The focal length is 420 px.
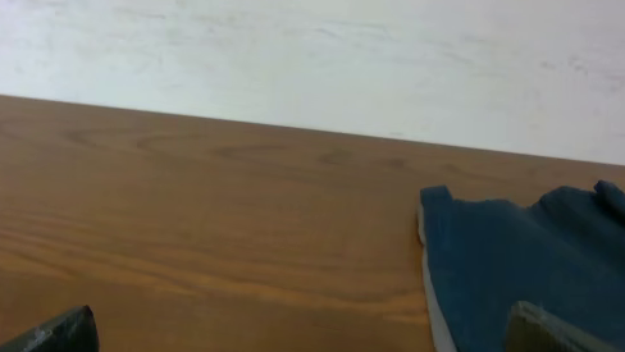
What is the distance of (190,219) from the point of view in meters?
0.40

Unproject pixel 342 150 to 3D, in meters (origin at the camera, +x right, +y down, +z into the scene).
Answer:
(0.040, -0.034, 0.562)

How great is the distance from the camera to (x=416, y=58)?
1.814 ft

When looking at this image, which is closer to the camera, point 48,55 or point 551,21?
point 551,21

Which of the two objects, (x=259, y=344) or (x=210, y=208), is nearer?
(x=259, y=344)

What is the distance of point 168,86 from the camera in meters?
0.59

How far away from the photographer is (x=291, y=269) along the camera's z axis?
0.35 m

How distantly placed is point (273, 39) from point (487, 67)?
0.927 ft

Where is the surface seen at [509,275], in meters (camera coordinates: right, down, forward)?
(0.166, 0.085, 0.355)

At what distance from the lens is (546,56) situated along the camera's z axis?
1.786 feet

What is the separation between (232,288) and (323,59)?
0.35 m

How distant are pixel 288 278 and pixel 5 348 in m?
0.28

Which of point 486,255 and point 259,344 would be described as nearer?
point 259,344

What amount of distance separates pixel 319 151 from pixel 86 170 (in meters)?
0.28

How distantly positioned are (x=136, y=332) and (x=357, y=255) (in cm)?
19.3

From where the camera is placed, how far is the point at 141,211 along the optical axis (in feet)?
1.30

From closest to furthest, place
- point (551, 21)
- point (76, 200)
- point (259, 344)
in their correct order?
point (259, 344)
point (76, 200)
point (551, 21)

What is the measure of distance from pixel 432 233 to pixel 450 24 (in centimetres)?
28.9

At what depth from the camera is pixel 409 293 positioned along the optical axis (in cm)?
34.1

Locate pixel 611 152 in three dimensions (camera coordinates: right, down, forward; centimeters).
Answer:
(42.3, -3.2, 60.0)

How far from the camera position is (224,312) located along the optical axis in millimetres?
302

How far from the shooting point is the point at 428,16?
1.732ft

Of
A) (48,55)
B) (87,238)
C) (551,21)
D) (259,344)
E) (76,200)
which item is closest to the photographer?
(259,344)
